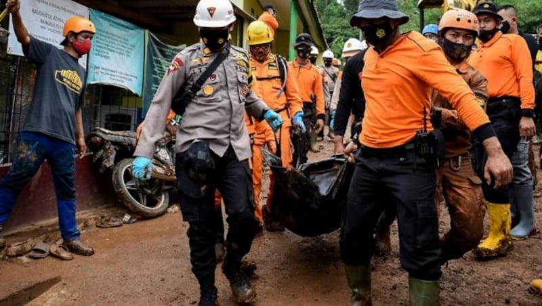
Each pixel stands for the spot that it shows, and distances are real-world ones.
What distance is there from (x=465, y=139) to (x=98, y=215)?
429 centimetres

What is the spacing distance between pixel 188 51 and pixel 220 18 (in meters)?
0.33

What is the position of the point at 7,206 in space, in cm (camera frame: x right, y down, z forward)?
(-237, 48, 404)

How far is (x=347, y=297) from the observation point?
3369mm

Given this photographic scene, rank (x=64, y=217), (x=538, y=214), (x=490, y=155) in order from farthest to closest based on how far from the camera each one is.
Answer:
(x=538, y=214), (x=64, y=217), (x=490, y=155)

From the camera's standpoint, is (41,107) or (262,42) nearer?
(41,107)

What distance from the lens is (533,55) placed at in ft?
14.9

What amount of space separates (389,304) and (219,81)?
2.01 m

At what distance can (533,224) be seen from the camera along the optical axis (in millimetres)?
4680

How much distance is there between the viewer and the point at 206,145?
2969 mm

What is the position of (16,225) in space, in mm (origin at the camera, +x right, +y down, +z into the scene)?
(-2676, 759, 4719)

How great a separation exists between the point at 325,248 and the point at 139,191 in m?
2.62

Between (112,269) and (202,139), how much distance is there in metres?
1.74

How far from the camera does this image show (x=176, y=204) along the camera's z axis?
6164 mm

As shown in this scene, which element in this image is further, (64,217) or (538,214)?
(538,214)

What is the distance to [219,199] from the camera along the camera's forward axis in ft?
12.6

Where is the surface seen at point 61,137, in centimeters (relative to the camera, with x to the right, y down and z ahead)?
(-194, -14, 414)

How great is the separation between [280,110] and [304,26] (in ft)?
38.1

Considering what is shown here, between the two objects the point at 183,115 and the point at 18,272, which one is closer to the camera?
the point at 183,115

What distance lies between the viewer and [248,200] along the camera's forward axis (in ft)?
10.2

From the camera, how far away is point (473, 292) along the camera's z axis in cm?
341

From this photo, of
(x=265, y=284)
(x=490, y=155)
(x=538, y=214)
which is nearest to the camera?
(x=490, y=155)

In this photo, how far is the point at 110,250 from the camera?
4.46m
